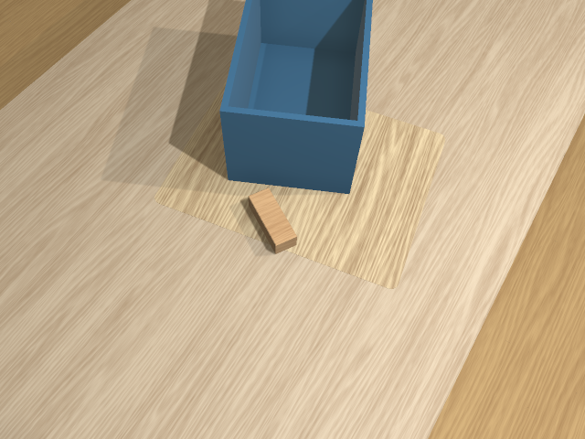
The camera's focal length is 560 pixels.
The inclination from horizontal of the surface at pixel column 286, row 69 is 0°.
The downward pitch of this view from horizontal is 60°.
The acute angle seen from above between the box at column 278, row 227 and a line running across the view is 63°.
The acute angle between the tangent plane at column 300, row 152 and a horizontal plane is 90°.
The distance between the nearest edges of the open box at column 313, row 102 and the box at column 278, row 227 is 1.9 cm.
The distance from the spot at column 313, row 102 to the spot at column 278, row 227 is 22.1 cm.
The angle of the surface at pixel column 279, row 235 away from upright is 90°.
